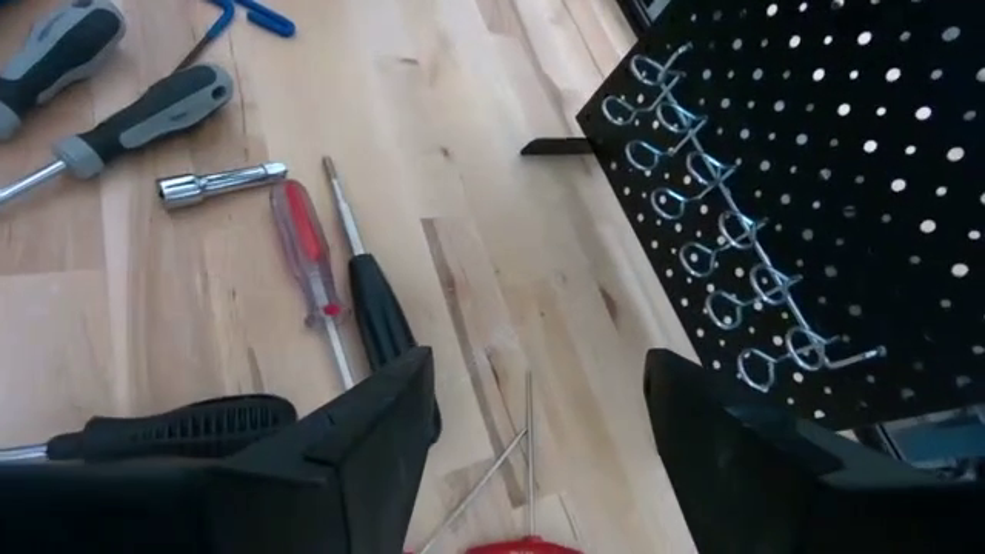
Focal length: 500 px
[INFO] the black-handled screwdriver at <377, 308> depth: 28.1cm
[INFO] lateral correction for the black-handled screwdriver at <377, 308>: left
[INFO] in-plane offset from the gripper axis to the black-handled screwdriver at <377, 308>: 7.7cm left, then 5.8cm down
